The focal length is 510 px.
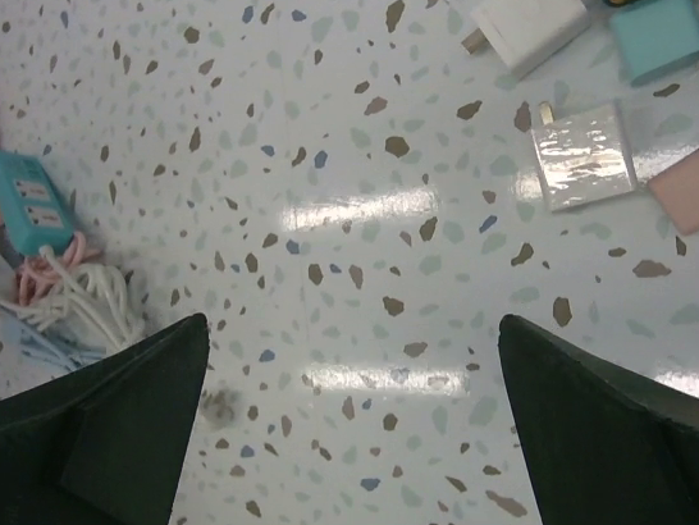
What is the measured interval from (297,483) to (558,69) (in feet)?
1.339

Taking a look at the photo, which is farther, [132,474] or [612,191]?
[612,191]

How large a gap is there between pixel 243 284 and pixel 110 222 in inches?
7.97

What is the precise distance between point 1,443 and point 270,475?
458 mm

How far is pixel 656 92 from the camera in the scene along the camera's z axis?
12.30 inches

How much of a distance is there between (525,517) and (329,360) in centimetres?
19.6

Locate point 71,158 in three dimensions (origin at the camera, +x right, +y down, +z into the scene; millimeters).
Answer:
(-331, -124, 599)

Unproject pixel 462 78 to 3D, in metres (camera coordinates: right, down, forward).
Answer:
(0.084, -0.136, 0.371)

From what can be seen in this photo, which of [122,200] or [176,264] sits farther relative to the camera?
[122,200]

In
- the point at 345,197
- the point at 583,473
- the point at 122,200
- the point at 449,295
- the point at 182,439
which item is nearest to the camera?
the point at 583,473

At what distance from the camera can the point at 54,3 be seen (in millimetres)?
597

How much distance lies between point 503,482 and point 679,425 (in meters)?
0.346

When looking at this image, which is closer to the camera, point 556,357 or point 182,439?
point 556,357

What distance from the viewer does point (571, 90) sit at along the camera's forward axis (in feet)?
1.102

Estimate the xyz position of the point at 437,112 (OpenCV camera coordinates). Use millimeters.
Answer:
(67, -114, 382)

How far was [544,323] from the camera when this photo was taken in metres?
0.354

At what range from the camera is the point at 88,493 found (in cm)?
8.4

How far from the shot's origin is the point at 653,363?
0.322 m

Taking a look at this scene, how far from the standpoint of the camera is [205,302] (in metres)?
0.509

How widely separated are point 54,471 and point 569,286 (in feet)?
1.094

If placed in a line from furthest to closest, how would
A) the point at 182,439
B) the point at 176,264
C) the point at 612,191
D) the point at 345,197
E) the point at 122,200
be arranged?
the point at 122,200 → the point at 176,264 → the point at 345,197 → the point at 612,191 → the point at 182,439

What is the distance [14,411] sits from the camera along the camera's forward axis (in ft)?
0.257

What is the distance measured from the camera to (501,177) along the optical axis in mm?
362
